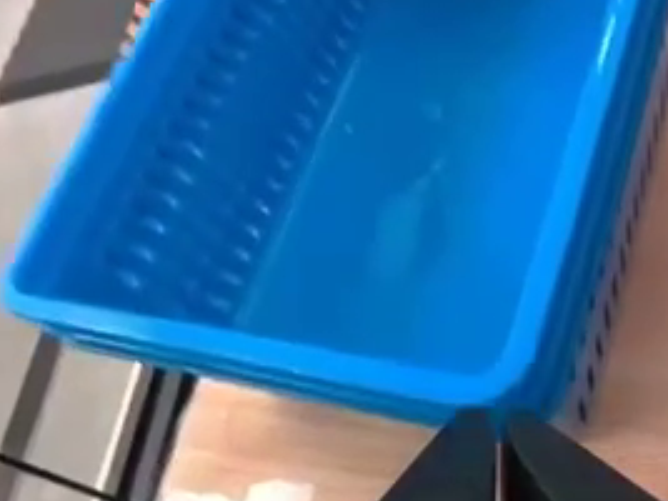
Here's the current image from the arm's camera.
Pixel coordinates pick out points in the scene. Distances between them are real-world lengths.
The segment joining the spot at (624, 447) and the spot at (519, 494) has a length of 0.102 m.
The spot at (308, 339) appears at a camera distance of 0.214 m.
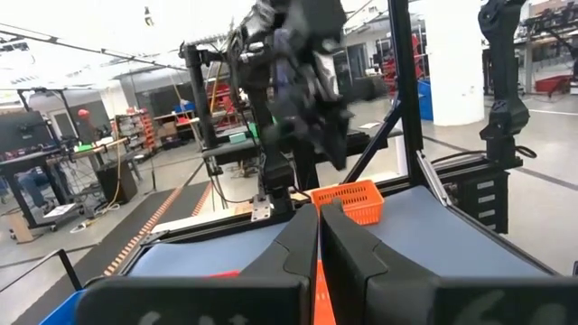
The segment joining the spot at (47, 231) and the spot at (198, 299) has a length of 4.469 m.
The spot at (464, 84) appears at a camera distance of 3.465 m.
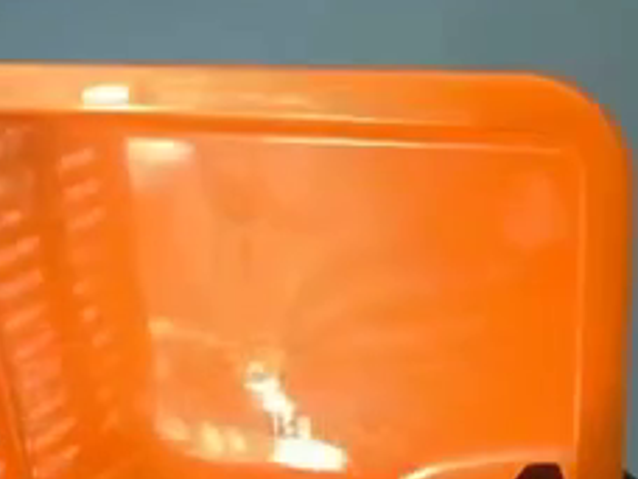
The segment joining the spot at (628, 43) and the spot at (477, 49) has a length of 0.040 m.
The spot at (314, 183) appears at a camera distance of 0.173 m.
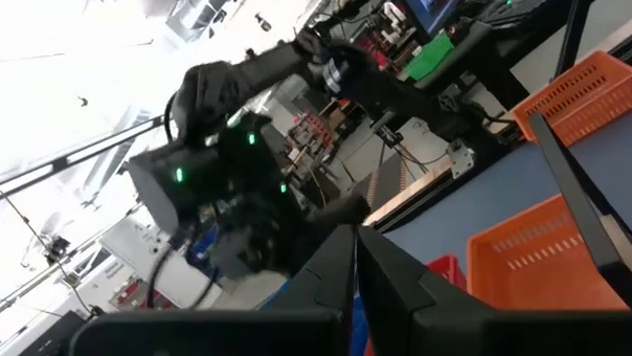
The segment joining the spot at (246, 10) and the spot at (534, 282) has a length of 3.884 m.
The spot at (246, 10) appears at a camera distance of 3.607 m.
